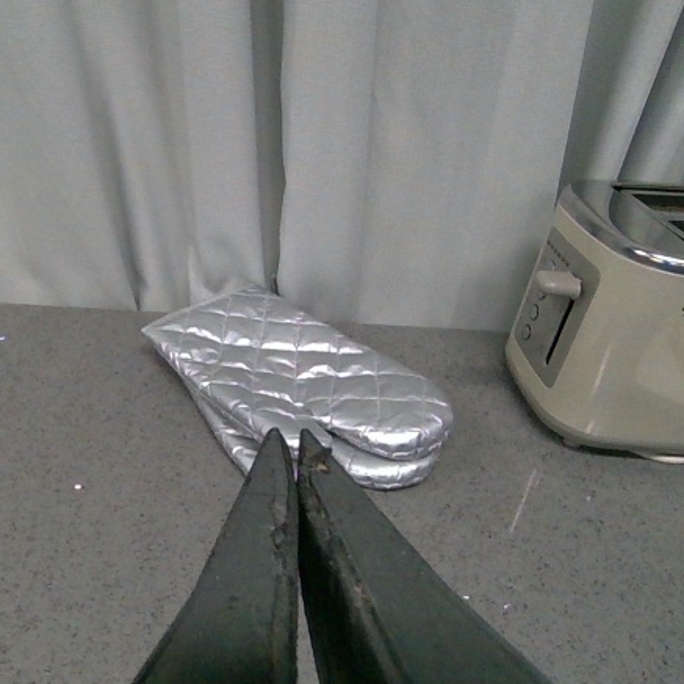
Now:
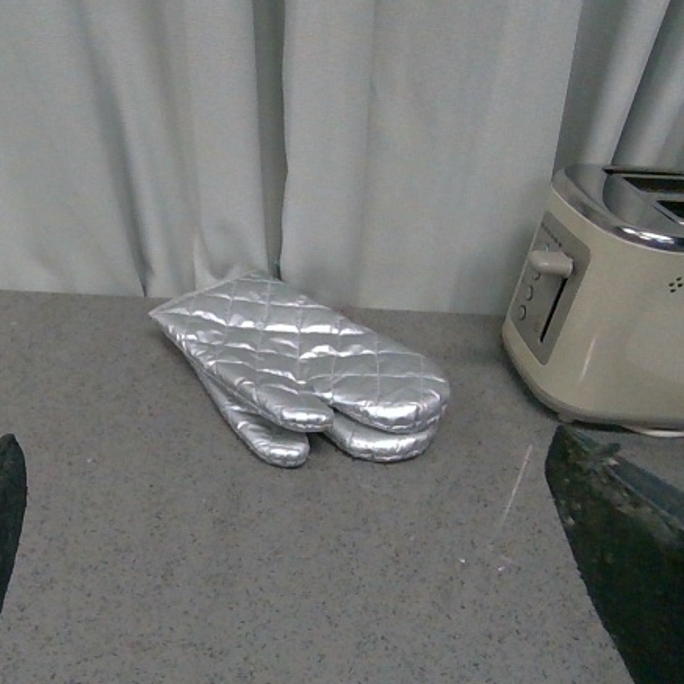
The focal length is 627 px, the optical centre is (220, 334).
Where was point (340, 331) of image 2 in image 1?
[339, 349]
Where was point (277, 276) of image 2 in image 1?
[275, 290]
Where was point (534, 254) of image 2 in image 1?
[540, 274]
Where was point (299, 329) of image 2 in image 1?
[297, 347]
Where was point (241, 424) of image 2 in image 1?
[236, 449]
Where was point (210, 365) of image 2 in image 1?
[204, 386]
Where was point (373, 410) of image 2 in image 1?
[373, 436]
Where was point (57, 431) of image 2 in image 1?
[44, 454]
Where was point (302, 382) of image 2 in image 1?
[300, 405]
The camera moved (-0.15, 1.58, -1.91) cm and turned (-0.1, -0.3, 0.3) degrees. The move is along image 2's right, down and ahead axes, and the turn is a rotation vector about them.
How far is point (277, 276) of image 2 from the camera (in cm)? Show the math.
Same point in image 1: (275, 290)
Lens distortion: small
Corrected for the turn = (275, 290) rotated by (0.1, 0.3, -0.3) degrees = (278, 289)
Shift in y = 289 - 276 = 13 px
Pixels from centre = 289 - 334 = -45 px
Depth = (focal length * move down - pixels from centre * move ahead) / shift = (627 * 1.58 - (-45) * (-1.91)) / 13 = (990.66 - 85.95) / 13 = 904.71 / 13 = 69.6 cm
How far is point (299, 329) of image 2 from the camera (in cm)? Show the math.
Same point in image 1: (297, 347)
Lens distortion: small
Corrected for the turn = (297, 347) rotated by (0.1, 0.3, -0.3) degrees = (300, 346)
Shift in y = 346 - 329 = 17 px
Pixels from centre = 346 - 334 = 12 px
Depth = (focal length * move down - pixels from centre * move ahead) / shift = (627 * 1.58 - 12 * (-1.91)) / 17 = (990.66 - (-22.92)) / 17 = 1013.58 / 17 = 59.6 cm
